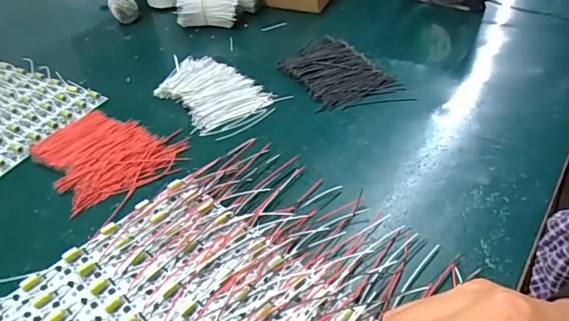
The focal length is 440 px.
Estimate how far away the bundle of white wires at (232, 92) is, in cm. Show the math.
Edges: (174, 59), (275, 108)
Physical size ≈ 13.7 cm
Size in pixels = √((275 - 174)² + (108 - 59)²) = 112 px
Depth = focal length · physical size / size in pixels = 440 · 13.7 / 112 = 53.8 cm
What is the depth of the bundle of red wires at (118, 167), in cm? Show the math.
Edges: (56, 189), (176, 131)
Physical size ≈ 14.1 cm
Size in pixels = √((176 - 56)² + (189 - 131)²) = 133 px
Depth = focal length · physical size / size in pixels = 440 · 14.1 / 133 = 46.6 cm
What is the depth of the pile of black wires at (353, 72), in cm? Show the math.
Edges: (277, 63), (415, 99)
Physical size ≈ 17.4 cm
Size in pixels = √((415 - 277)² + (99 - 63)²) = 143 px
Depth = focal length · physical size / size in pixels = 440 · 17.4 / 143 = 53.5 cm
